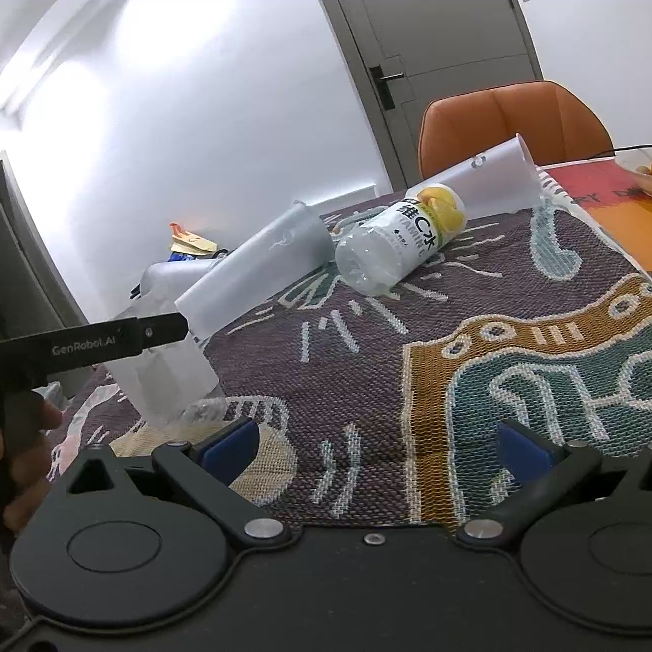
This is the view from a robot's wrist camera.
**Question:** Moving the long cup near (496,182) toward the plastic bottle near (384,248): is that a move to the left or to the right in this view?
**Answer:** Left

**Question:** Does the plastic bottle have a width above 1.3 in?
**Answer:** Yes

